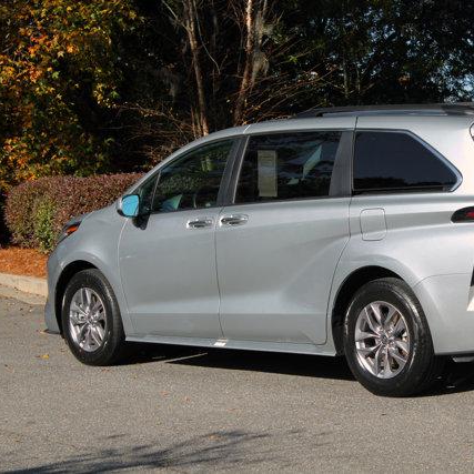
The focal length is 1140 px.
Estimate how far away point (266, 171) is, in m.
7.945
